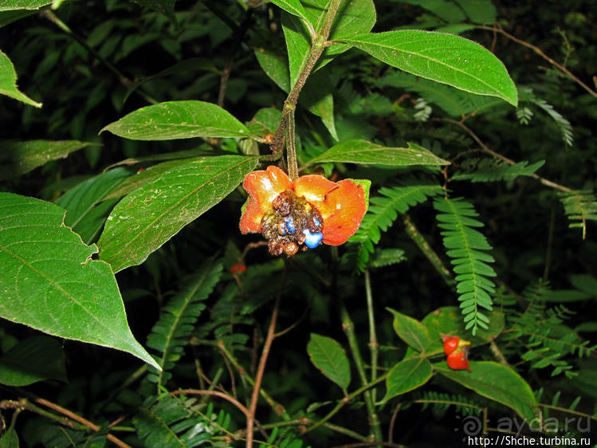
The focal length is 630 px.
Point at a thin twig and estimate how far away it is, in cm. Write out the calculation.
Position in the image: (262, 367)
Edge pixels: (246, 446), (284, 269)
Size in pixels = √((284 - 246)² + (446 - 269)²) = 181 px
Real size ≈ 12.9 cm
Depth = focal length × real size / size in pixels = 630 × 12.9 / 181 = 44.9 cm
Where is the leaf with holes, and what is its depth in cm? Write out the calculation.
Position in the image: (169, 206)
Edge pixels: (100, 253), (255, 157)
Size in pixels = √((255 - 100)² + (253 - 157)²) = 182 px
Real size ≈ 8.0 cm
Depth = focal length × real size / size in pixels = 630 × 8.0 / 182 = 27.7 cm
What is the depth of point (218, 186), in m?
0.282
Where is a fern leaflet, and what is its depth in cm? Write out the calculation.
Position in the image: (467, 258)
Edge pixels: (453, 199), (483, 327)
Size in pixels = √((483 - 453)² + (327 - 199)²) = 131 px
Real size ≈ 8.0 cm
Depth = focal length × real size / size in pixels = 630 × 8.0 / 131 = 38.5 cm
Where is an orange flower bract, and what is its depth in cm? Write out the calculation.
Position in the image: (310, 198)
Edge pixels: (246, 191), (366, 209)
Size in pixels = √((366 - 246)² + (209 - 191)²) = 121 px
Real size ≈ 5.8 cm
Depth = focal length × real size / size in pixels = 630 × 5.8 / 121 = 30.2 cm
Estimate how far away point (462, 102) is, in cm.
48.4
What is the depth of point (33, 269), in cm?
25.6
